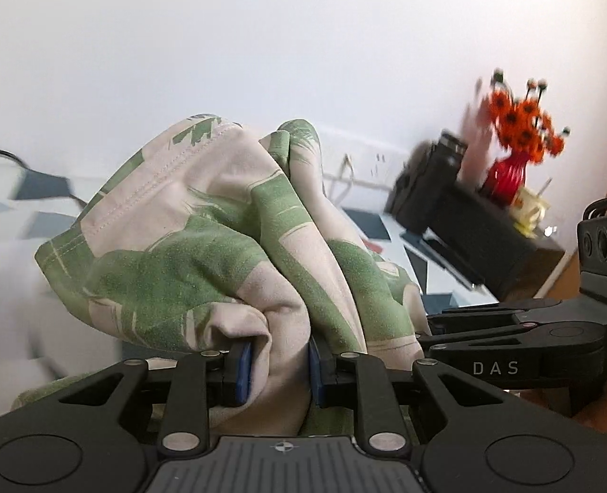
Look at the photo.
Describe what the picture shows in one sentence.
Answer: A black gripper holds a bunched green and beige cloth above a patterned surface, with a red vase of orange-red flowers on a dark box in the background.
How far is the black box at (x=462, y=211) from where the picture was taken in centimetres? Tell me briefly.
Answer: Close to 80.5 centimetres.
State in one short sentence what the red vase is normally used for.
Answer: It is used for holding and displaying flowers.
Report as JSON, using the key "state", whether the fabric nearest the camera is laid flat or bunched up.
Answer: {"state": "bunched up"}
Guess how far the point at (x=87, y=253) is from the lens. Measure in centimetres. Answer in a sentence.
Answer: I'd say 13.2 centimetres.
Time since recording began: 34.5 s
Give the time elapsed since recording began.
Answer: 34.5 s
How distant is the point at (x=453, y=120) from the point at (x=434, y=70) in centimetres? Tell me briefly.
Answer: About 15.0 centimetres.
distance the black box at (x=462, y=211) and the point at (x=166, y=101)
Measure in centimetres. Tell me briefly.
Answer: approx 69.6 centimetres
